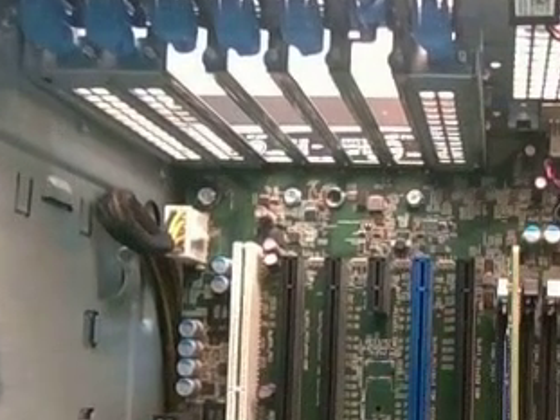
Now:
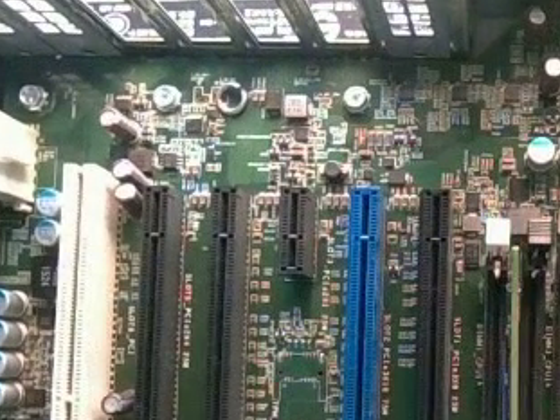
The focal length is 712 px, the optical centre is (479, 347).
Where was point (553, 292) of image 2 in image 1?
[539, 323]
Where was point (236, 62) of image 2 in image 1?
[337, 173]
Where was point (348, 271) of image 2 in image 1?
[410, 309]
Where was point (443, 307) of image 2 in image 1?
[471, 332]
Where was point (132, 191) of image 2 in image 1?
[274, 259]
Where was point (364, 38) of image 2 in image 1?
[420, 160]
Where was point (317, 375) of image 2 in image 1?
[390, 375]
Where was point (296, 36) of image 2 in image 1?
[375, 157]
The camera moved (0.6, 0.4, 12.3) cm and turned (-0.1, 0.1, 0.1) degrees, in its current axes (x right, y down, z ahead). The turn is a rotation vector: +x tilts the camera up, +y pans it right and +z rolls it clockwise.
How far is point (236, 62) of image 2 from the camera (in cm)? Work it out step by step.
Same point in image 1: (337, 173)
Lens distortion: small
Without the rotation = (337, 173) rotated by (0.1, -0.1, -0.1) degrees = (335, 172)
Parallax in y = 172 - 62 = 110 px
Pixels from centre = 172 - 347 = -175 px
Depth = (focal length * move down - pixels from centre * move ahead) / parallax = (712 * 0.4 - (-175) * 12.3) / 110 = (284.8 - (-2152.5)) / 110 = 2437.3 / 110 = 22.2 cm
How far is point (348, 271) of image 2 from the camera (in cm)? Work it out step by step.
Same point in image 1: (410, 309)
Lens distortion: small
Without the rotation = (410, 309) rotated by (0.1, -0.1, -0.1) degrees = (409, 308)
Parallax in x = 409 - 348 = 61 px
Pixels from centre = 409 - 479 = -70 px
Depth = (focal length * move right - pixels from centre * move ahead) / parallax = (712 * 0.6 - (-70) * 12.3) / 61 = (427.2 - (-861)) / 61 = 1288.2 / 61 = 21.1 cm
